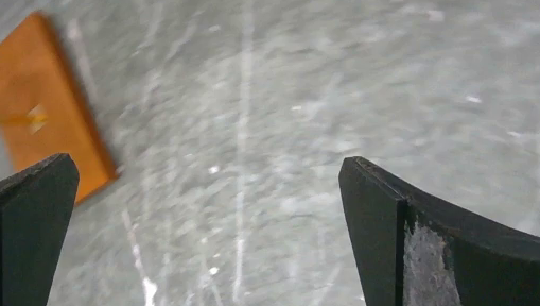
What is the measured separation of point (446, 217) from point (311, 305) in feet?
1.079

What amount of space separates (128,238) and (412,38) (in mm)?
330

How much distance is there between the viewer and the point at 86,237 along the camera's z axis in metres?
0.495

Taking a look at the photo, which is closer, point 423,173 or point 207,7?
point 423,173

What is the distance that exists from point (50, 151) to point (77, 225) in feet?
0.288

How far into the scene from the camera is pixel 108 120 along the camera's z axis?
1.548ft

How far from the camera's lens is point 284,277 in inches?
16.22

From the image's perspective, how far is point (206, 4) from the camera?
0.419 meters

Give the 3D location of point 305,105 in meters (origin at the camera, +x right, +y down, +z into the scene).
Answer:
(0.029, -0.040, 0.392)

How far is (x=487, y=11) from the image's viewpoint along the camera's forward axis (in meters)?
0.337

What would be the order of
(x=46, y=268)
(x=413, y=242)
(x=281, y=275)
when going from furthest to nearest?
1. (x=281, y=275)
2. (x=46, y=268)
3. (x=413, y=242)

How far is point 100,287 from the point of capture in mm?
492

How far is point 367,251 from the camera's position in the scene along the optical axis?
0.129 m

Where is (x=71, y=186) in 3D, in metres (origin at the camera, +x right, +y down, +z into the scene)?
(-0.065, 0.011, 0.146)

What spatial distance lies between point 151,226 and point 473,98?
1.024 feet

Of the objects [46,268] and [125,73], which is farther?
[125,73]

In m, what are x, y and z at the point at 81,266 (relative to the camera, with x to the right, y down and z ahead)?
(-0.209, 0.125, 0.501)

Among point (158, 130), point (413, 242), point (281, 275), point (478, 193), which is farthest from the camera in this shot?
point (158, 130)

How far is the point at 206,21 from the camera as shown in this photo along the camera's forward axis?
42.0 cm

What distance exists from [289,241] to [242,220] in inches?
1.83

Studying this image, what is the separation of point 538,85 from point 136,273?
1.280 ft

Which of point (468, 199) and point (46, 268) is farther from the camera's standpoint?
point (468, 199)

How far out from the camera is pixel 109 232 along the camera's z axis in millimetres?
482
